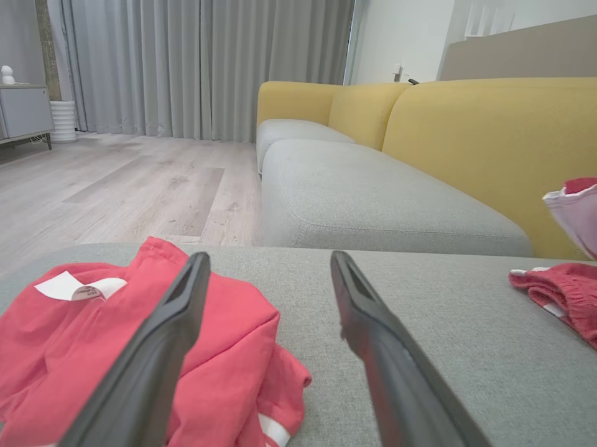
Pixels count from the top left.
> Say the depth of pixel (319, 72). Reply in plain English.
Maybe 11.0 ft.
> Nearer to camera: the crumpled garment at (88, 335), or pixel (71, 239)? Reply in plain English.
That's the crumpled garment at (88, 335).
> How distant is pixel (269, 326) from the crumpled garment at (88, 335)? Reply in plain English.
Around 0.4 ft.
